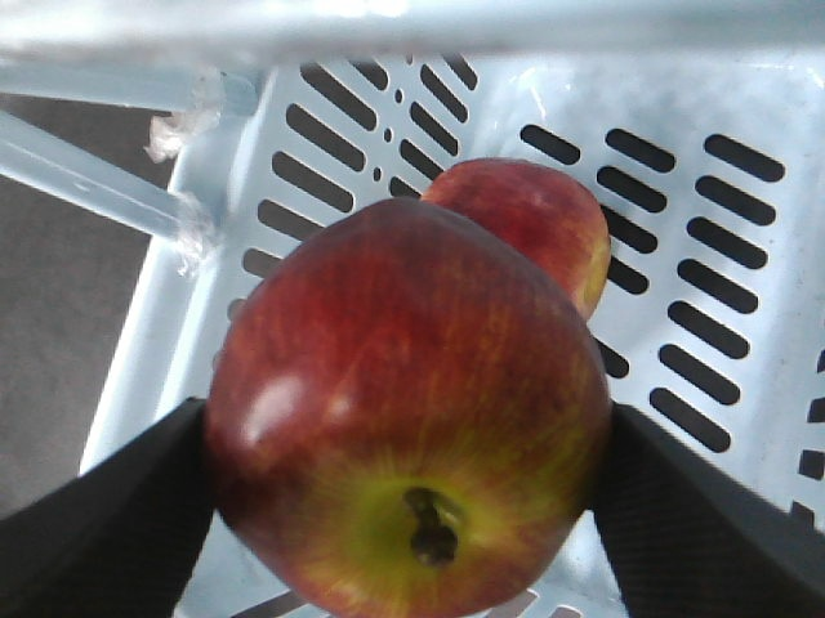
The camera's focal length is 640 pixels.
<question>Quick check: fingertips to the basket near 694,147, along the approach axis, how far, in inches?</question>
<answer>6.9 inches</answer>
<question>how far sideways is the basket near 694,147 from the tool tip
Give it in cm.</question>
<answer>right 12.4 centimeters</answer>
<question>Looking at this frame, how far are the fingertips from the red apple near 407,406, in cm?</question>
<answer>3.5 centimeters</answer>
